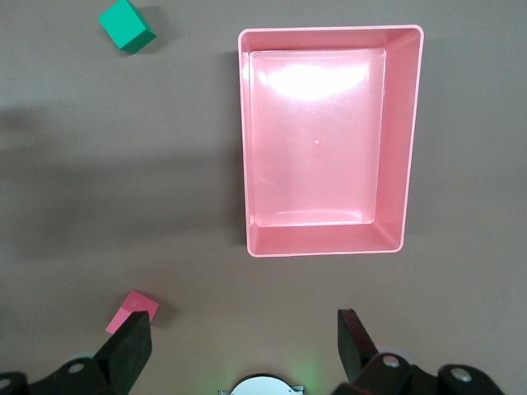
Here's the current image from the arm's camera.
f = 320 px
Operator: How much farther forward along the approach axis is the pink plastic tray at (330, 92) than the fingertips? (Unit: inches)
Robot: 15 in.
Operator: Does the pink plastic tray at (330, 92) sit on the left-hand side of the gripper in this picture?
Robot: no
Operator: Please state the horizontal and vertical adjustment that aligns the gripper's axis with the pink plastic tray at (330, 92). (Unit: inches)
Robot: Right 5 in and up 8 in.
